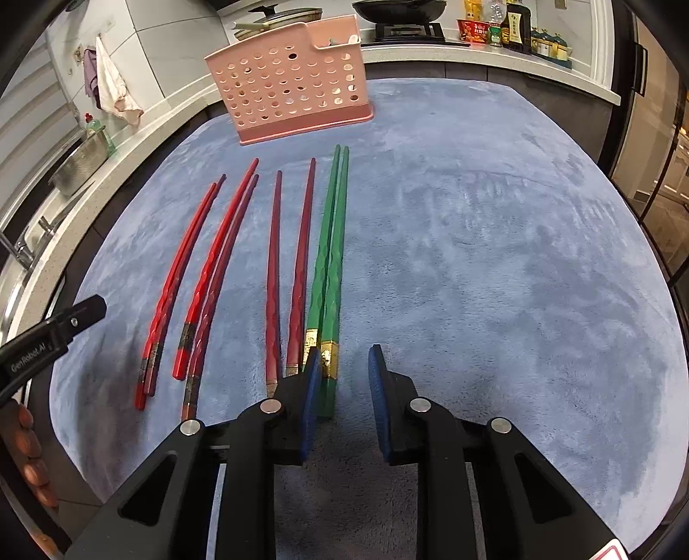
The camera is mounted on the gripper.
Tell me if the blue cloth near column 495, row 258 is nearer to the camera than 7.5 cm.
No.
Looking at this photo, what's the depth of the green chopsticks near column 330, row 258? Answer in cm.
17
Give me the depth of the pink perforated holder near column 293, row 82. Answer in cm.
23
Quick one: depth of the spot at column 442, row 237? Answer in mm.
162
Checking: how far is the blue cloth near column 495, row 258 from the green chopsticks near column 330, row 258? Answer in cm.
11
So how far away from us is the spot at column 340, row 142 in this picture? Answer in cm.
26
